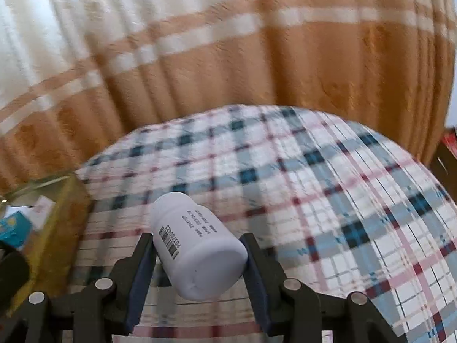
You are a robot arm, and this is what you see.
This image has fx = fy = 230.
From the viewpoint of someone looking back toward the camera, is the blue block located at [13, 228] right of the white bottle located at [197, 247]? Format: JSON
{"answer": "yes"}
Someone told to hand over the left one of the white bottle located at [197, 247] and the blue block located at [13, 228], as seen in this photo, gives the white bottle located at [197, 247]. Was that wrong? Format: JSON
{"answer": "yes"}
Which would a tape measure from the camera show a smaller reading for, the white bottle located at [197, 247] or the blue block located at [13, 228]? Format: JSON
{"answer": "the white bottle"}
